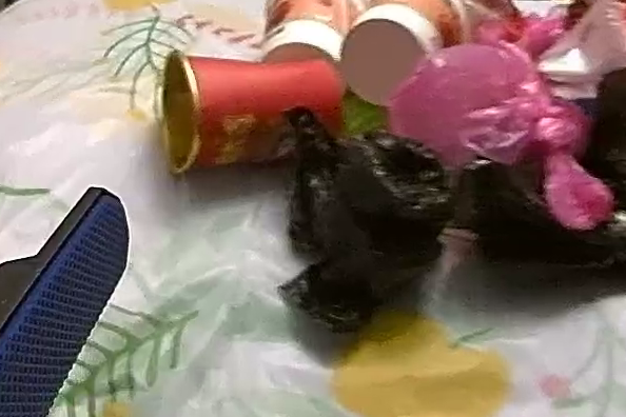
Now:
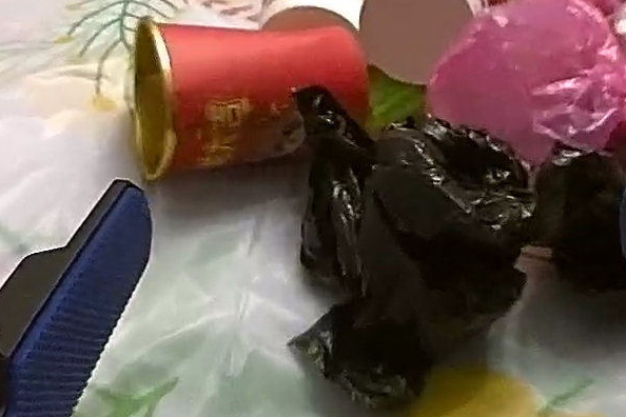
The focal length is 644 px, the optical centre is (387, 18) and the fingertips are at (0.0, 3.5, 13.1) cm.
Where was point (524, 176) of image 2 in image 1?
[445, 176]
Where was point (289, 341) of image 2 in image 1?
[277, 286]
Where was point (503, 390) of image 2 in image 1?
[426, 326]
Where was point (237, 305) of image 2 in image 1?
[242, 261]
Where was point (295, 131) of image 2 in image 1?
[287, 139]
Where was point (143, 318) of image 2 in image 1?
[173, 269]
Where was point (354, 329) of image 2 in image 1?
[322, 279]
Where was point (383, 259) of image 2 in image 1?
[342, 230]
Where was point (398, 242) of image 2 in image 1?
[353, 217]
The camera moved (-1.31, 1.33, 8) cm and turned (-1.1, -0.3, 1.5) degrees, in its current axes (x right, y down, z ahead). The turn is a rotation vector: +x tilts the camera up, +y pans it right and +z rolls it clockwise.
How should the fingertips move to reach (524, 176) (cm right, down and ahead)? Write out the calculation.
In image 1: (445, 176)
Lens distortion: small
With the camera's turn undone = (445, 176) rotated by (1.1, 0.3, -1.5) degrees = (452, 161)
Parallax in x = 452 − 524 = -72 px
Pixels from centre = 452 − 387 = 65 px
Depth = (focal length × move right − pixels from centre × move ahead) / parallax = (644 × (-1.31) − 65 × 8) / (-72) = (-843.64 − 520) / (-72) = -1363.64 / (-72) = 18.9 cm
Right of the camera ≈ 4.2 cm
Down from the camera ≈ 4.8 cm
From the fingertips = (right, down, depth) − fingertips = (4.2, 4.8, 18.9) − (0.0, 3.5, 13.1) = (4.2, 1.3, 5.8) cm
Between the fingers? no
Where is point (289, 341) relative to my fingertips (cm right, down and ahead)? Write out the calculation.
In image 1: (277, 286)
Lens distortion: too large to triangulate
Depth by eye ≈ 17.1 cm
Right of the camera ≈ -2.9 cm
Down from the camera ≈ 9.5 cm
From the fingertips = (right, down, depth) − fingertips = (-2.9, 9.5, 17.1) − (0.0, 3.5, 13.1) = (-2.9, 6.0, 4.0) cm
Between the fingers? no
